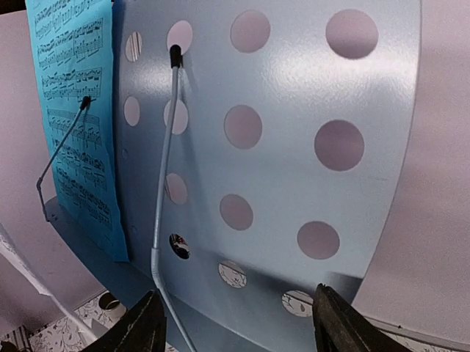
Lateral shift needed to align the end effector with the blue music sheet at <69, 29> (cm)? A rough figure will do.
left 16 centimeters
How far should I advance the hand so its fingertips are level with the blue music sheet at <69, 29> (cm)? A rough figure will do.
roughly 15 centimeters
